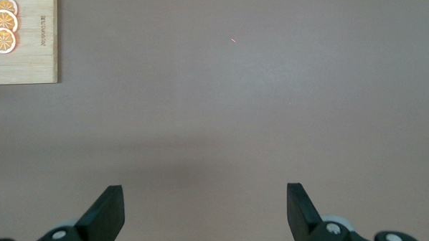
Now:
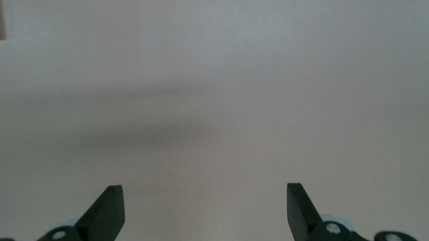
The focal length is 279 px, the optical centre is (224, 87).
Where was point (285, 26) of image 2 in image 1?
[302, 70]
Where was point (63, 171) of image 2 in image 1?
hidden
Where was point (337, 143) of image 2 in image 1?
[358, 182]
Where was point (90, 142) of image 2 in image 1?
[124, 175]
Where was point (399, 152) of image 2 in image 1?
[424, 193]
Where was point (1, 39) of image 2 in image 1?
[58, 82]
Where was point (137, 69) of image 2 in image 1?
[170, 109]
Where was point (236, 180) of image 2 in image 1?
[259, 217]
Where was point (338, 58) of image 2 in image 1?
[354, 99]
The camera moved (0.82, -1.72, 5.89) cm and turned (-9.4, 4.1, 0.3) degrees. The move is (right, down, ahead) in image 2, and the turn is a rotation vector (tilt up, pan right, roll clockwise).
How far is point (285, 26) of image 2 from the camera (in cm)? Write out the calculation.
In image 1: (302, 70)
Lens distortion: small
With the camera's turn undone = (302, 70) rotated by (9.4, -4.1, -0.3) degrees = (282, 23)
Shift in x = 282 - 285 = -3 px, too small to triangulate
Depth ≈ 57.9 cm
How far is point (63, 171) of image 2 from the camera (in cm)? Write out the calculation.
In image 1: hidden, so can't triangulate
Depth ≈ 58.4 cm
